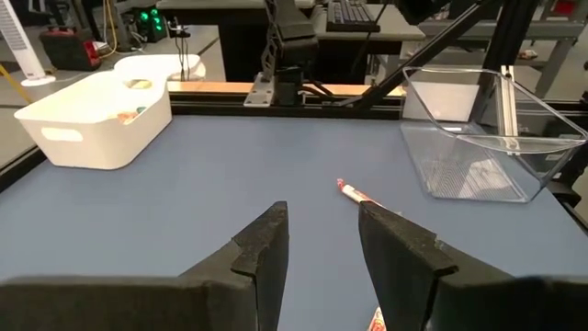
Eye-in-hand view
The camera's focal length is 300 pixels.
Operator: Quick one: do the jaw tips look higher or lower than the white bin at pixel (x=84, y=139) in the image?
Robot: lower
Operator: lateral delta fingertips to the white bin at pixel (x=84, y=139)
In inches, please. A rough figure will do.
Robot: 12 in to the left
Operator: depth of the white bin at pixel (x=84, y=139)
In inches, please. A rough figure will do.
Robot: 16 in
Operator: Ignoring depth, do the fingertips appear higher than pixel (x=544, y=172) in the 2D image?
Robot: no
